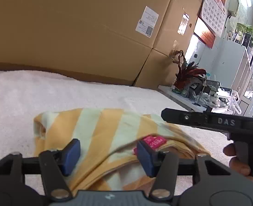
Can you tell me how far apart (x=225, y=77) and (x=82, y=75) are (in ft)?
3.518

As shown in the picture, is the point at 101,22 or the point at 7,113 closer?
the point at 7,113

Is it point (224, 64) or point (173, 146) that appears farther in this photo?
point (224, 64)

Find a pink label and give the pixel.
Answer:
(154, 140)

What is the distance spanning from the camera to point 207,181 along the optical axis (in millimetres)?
66

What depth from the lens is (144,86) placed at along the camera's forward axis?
2.303ft

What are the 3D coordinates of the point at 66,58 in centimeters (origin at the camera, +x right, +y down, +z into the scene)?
(-15.2, -11.5, 41.5)

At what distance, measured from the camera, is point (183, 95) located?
74.6 cm

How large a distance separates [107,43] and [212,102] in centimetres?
55.5

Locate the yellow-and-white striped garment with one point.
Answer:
(105, 130)

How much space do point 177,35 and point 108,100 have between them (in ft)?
1.532

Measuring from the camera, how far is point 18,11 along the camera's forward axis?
0.880 ft

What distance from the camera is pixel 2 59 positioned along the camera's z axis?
30.1cm

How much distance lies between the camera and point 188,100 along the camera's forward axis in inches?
28.04

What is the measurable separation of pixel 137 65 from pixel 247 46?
1253 mm

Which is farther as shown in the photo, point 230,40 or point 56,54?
point 230,40

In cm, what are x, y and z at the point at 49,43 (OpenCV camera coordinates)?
(-18.0, -14.0, 36.1)

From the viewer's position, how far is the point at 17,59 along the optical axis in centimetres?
32.8

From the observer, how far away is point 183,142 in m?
0.190
